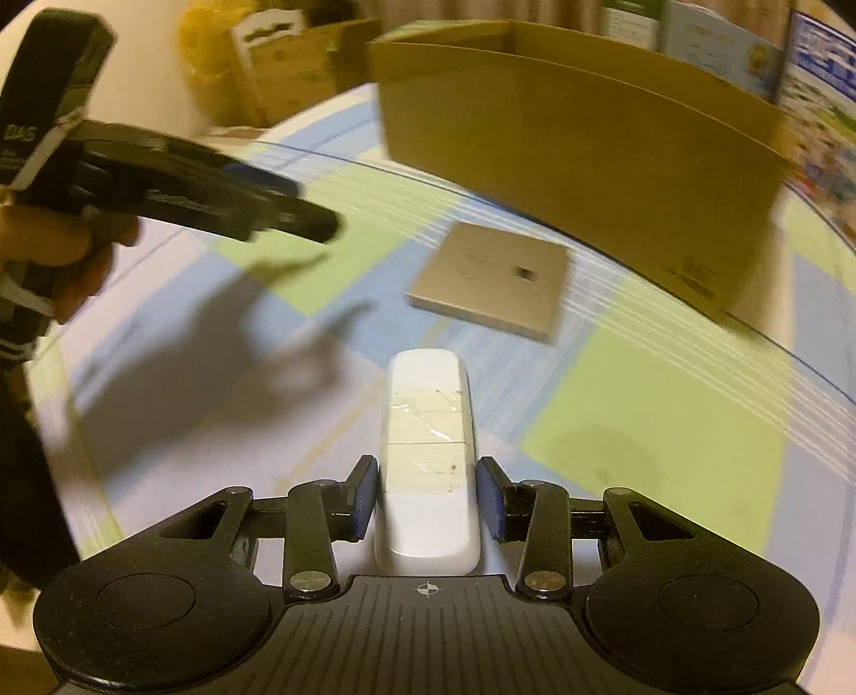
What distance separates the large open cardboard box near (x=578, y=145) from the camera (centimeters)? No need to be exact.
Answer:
It's 21 cm away.
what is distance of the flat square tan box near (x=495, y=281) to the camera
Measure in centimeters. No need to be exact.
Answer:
Depth: 24 cm.
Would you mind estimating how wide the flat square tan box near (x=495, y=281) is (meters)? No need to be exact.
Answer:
Somewhere near 0.09 m.
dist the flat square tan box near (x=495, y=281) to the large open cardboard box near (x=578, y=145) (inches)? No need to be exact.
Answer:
I'd say 4 in.
